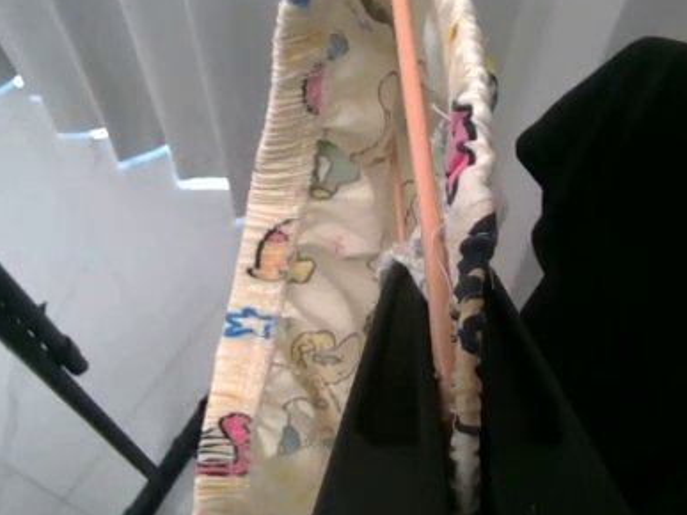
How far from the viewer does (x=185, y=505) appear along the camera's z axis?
1.03 meters

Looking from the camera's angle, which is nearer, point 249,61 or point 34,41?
point 249,61

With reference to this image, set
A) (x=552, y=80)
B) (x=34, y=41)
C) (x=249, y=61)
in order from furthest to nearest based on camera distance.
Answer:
(x=34, y=41) → (x=249, y=61) → (x=552, y=80)

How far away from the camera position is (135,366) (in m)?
1.20

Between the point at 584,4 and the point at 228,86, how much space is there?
68.0cm

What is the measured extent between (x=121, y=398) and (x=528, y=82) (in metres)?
0.94

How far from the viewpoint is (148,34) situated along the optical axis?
1148mm

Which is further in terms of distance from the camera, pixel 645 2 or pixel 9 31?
pixel 9 31

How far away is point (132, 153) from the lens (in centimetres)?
148.8

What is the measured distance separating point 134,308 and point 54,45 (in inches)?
24.18

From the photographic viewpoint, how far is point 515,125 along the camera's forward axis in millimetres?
879

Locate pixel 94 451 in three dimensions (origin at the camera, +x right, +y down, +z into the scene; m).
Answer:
(-0.463, 0.365, 1.097)

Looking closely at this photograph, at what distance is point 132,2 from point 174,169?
0.42 metres

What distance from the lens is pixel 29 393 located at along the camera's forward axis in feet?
3.81

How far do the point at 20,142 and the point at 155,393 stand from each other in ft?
2.65

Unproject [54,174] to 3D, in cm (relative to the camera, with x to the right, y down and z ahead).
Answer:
(-70.6, -20.1, 147.7)

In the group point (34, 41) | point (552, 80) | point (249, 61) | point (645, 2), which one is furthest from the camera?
point (34, 41)

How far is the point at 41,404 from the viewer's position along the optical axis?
1150 mm

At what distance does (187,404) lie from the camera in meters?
1.15

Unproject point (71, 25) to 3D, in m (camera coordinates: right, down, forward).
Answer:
(-0.545, -0.467, 1.224)

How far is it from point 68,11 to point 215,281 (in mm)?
610

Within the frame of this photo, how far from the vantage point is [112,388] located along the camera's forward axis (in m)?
1.17

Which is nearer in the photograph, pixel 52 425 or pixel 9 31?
pixel 52 425
